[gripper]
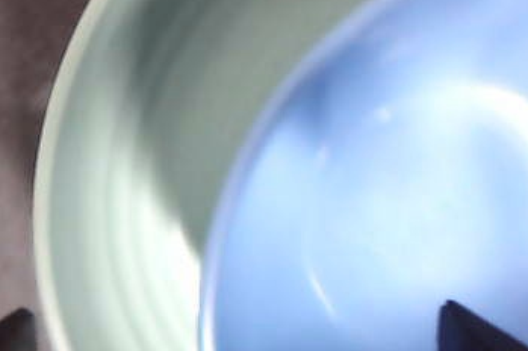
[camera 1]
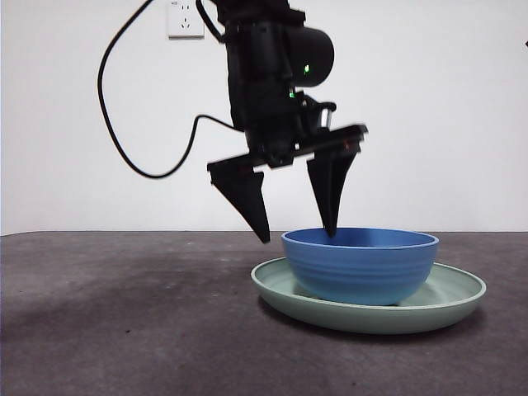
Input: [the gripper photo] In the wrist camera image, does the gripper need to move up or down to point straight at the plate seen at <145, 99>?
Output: up
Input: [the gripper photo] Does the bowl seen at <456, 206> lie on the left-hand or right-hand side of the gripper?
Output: right
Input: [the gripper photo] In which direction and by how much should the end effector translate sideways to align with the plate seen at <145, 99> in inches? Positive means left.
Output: 0.9
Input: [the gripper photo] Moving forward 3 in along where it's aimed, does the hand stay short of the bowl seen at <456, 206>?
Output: No
